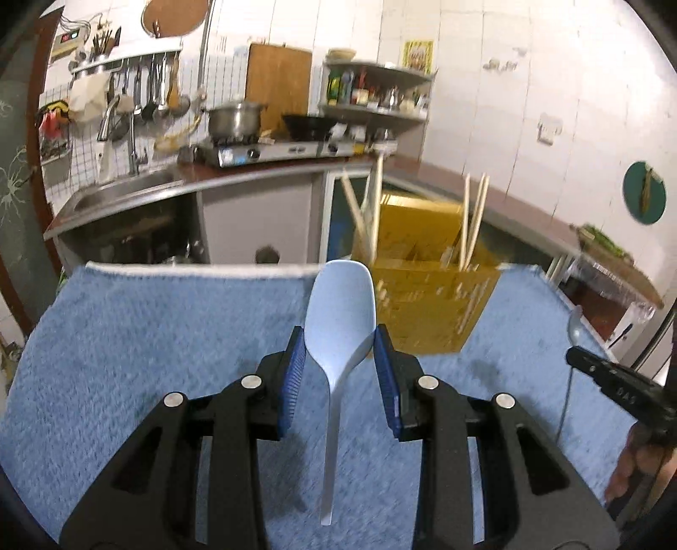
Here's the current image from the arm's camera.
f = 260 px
The real-world distance between the spot at (403, 53) and the spot at (216, 430) is approximately 222 cm.
The nearer to the camera, of the spot at (308, 182) and the spot at (198, 197), is the spot at (198, 197).
Comparing the spot at (455, 136) and the spot at (250, 241), the smaller distance from the camera belongs to the spot at (250, 241).
The distance between the camera and the spot at (555, 201) comes out to 108 cm.
From the lens, the spot at (403, 53) is about 142 cm away.
The real-world distance between the spot at (555, 201) and the spot at (308, 182) is approximately 141 cm.
